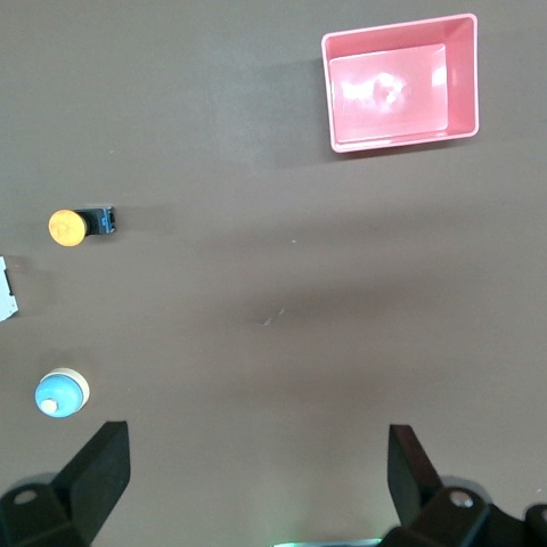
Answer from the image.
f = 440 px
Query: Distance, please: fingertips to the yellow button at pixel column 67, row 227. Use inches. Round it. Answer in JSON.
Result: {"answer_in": 15}
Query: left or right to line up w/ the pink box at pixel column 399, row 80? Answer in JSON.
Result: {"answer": "right"}
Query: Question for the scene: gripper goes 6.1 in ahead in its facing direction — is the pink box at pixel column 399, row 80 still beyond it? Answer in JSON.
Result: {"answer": true}
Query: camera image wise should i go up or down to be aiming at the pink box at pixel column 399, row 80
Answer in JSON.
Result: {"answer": "up"}
